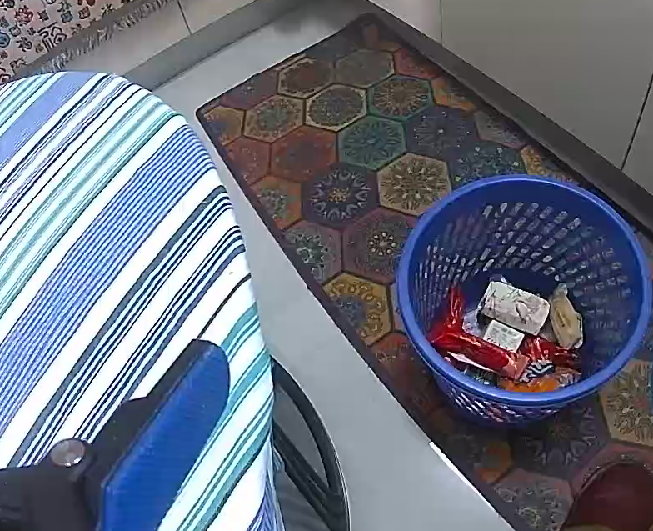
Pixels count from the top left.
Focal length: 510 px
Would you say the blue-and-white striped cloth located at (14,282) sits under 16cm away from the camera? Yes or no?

No.

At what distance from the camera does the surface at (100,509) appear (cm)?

About 6.7cm.

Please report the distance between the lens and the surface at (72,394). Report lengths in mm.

About 259mm.

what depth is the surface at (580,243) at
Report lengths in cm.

About 53.2cm.

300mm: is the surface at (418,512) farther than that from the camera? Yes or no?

Yes.

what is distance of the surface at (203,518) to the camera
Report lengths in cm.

About 21.3cm.

